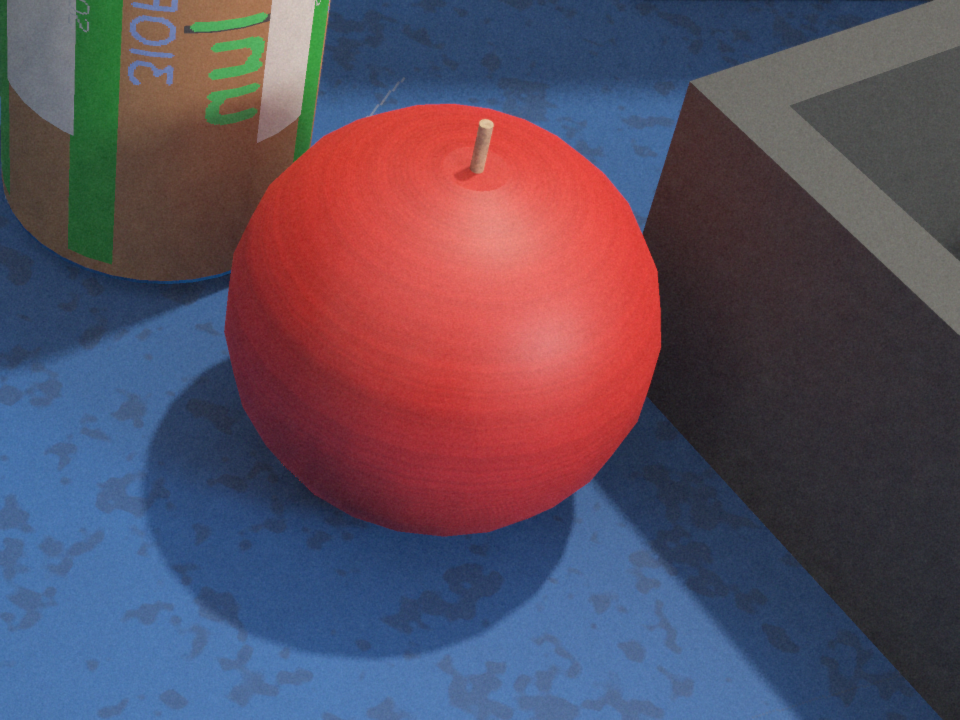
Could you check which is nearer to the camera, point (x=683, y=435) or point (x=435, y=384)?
Point (x=435, y=384), I think.
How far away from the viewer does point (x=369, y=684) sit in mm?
350 millimeters or so.
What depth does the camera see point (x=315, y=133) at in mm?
Around 453 millimeters.
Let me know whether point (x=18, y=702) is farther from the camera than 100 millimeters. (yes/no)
yes
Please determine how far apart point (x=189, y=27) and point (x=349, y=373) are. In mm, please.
Just about 78 millimeters.
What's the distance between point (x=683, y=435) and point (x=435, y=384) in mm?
Straight line: 96 millimeters.
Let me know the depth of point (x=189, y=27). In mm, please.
I'd say 357 millimeters.
